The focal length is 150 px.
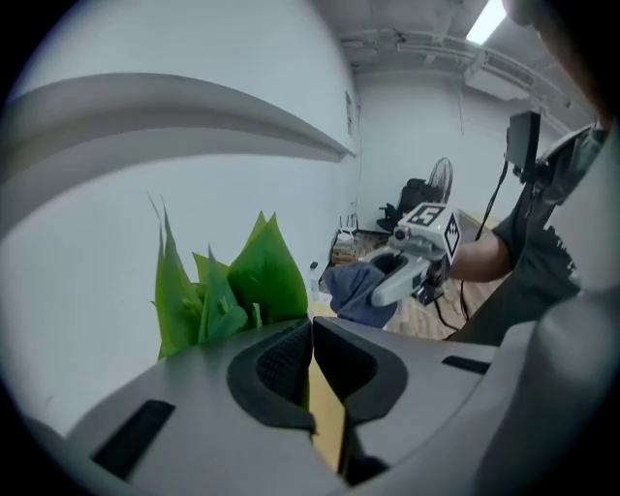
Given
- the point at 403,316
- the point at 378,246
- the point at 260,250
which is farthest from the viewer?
the point at 378,246

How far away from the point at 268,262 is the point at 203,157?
51.7cm

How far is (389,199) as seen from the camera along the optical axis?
2.274 meters

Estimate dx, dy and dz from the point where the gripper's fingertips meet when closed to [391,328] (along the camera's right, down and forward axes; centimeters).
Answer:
(70.3, 67.0, 98.5)

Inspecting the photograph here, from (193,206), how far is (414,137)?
289.6 centimetres

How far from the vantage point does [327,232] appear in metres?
1.739

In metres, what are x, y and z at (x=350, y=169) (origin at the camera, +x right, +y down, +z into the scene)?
(0.653, -1.311, 2.235)

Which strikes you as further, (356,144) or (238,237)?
(356,144)

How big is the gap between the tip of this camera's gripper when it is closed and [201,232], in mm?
504

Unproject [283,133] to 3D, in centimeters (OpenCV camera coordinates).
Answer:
(-15.6, -64.1, 69.1)

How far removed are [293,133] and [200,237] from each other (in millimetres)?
803

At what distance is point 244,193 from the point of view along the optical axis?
0.567 metres

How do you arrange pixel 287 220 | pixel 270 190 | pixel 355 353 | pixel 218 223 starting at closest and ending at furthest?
pixel 355 353 < pixel 218 223 < pixel 270 190 < pixel 287 220

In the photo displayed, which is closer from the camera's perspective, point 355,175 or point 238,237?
point 238,237

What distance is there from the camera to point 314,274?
4.716 feet

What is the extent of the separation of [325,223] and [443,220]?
1.475m

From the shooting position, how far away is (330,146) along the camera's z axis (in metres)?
1.356

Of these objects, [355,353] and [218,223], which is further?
[218,223]

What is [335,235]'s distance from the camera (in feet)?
6.806

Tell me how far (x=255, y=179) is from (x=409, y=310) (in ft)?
5.468

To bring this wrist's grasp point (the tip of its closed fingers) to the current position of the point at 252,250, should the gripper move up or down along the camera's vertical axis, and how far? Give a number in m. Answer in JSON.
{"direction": "up", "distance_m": 0.051}

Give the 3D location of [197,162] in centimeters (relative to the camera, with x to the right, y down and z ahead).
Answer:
(-36.1, -26.9, 35.4)

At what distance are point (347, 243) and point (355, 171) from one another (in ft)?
4.565

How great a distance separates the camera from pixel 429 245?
17.5 cm

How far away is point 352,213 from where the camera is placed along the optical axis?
2435 millimetres

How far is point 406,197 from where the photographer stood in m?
2.030

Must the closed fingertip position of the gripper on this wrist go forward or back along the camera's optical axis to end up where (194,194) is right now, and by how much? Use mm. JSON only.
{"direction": "forward", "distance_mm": 266}
